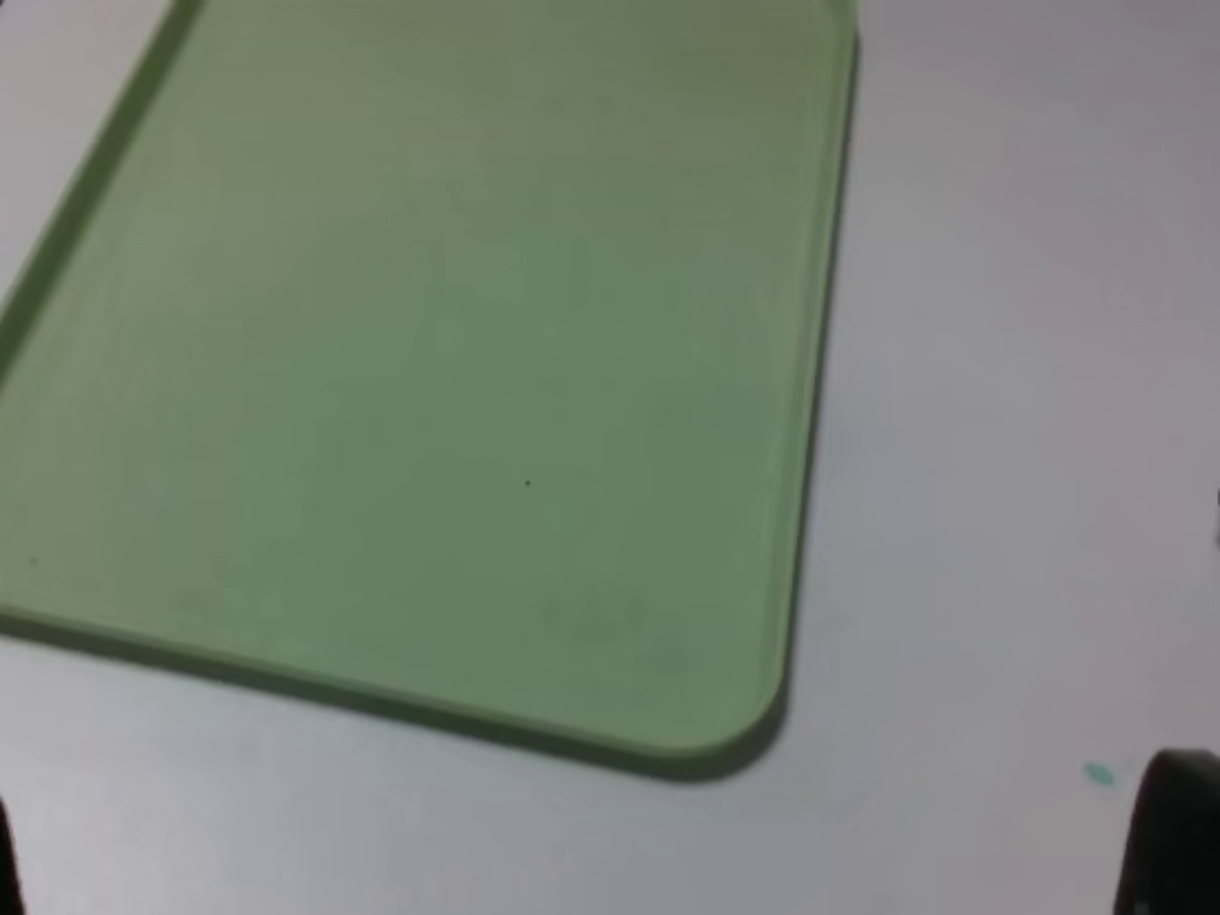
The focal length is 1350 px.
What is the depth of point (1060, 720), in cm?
39.8
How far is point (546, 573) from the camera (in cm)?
40.7
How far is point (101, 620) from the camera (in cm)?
38.3
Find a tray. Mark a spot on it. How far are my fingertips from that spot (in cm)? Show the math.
Where the fingertips would meet: at (556, 871), depth ≈ 12.4 cm
Tray: at (386, 388), depth ≈ 44.0 cm
Forward = object depth - fingertip depth = 44.0 - 12.4 = 31.6 cm
Right of the fingertips ≈ -4.7 cm
Down from the fingertips ≈ -8.0 cm
Straight-line distance = √(forward² + right² + down²) = √(31.6² + (-4.7)² + (-8.0)²) = 32.9 cm
